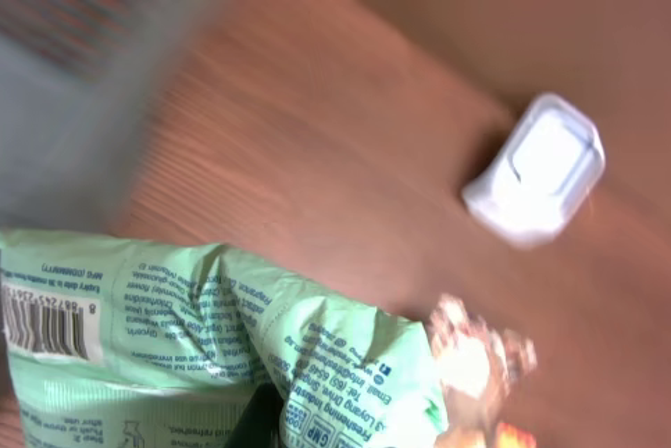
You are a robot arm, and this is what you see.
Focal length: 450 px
How far apart, point to point, are the packet @ (152, 327) and the white barcode label @ (50, 320) (m)? A rough figure will do. Just the number.

0.03

What distance is the white barcode label @ (50, 320) from the camera at (m)? A rough figure will do. Just the number.

0.10

